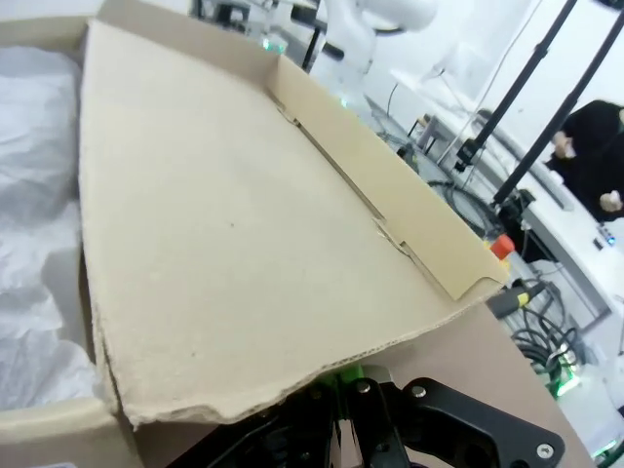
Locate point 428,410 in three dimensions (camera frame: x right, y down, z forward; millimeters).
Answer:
(30, 44, 88)

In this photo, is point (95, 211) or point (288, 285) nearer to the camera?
point (95, 211)

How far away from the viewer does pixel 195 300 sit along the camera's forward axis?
0.373ft

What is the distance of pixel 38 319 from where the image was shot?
10.8 cm

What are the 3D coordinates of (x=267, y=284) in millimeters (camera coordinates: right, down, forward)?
(-21, 13, 143)

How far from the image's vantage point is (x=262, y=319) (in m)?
0.13

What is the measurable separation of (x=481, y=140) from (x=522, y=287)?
1.626 ft

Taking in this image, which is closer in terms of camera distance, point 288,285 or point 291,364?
point 291,364

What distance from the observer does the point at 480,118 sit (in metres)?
1.00

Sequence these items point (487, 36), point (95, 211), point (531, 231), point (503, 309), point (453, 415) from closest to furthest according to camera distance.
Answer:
point (453, 415) → point (95, 211) → point (503, 309) → point (531, 231) → point (487, 36)

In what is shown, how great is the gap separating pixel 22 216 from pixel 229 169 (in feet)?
0.40

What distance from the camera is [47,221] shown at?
15.6 centimetres

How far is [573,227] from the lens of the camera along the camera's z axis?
0.88m

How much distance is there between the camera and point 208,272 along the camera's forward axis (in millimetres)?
127

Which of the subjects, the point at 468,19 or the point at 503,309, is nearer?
the point at 503,309

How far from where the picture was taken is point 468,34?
107.9 cm

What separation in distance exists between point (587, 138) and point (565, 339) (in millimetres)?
1214

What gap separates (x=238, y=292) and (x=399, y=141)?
0.90m

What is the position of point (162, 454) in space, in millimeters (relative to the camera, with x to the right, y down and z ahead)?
(-81, 105, 149)

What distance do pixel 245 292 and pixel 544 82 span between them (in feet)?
7.80

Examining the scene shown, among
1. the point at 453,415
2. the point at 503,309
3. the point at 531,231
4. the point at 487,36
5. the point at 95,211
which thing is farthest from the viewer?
the point at 487,36

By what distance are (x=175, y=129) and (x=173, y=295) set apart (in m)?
0.12

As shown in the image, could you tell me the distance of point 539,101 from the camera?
69.49 inches
